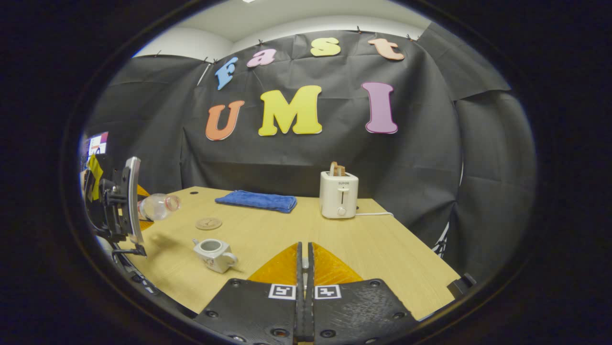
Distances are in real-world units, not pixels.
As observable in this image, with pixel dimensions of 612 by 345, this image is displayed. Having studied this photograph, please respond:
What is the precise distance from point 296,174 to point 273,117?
365 mm

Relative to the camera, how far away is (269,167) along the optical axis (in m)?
0.743

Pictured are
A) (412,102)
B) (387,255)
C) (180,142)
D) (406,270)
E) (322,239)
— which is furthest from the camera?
(180,142)

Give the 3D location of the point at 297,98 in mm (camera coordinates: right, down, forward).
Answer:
(-52, -449, 687)

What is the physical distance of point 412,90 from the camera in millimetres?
499

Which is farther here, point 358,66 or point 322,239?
point 358,66

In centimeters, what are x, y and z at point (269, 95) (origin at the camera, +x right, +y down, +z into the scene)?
(-21.5, -51.0, 72.7)

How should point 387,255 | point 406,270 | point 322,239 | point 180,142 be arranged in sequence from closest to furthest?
point 406,270 < point 387,255 < point 322,239 < point 180,142

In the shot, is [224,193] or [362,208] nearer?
[362,208]

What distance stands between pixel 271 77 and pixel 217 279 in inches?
40.33

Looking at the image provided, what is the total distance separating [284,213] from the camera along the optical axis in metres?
0.541

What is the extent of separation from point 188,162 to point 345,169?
1.027m

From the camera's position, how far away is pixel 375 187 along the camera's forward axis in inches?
26.95

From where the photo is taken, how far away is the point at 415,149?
561 millimetres

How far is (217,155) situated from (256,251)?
0.729m

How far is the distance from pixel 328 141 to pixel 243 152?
0.458m

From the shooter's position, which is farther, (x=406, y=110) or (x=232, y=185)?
(x=232, y=185)

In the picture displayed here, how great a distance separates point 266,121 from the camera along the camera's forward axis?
0.747m

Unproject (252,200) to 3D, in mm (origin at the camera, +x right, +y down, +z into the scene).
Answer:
(-230, 115, 599)

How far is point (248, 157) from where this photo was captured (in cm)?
76.7

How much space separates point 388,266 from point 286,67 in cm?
108.9

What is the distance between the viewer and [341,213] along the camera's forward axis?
48.6 centimetres

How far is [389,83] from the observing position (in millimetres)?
522
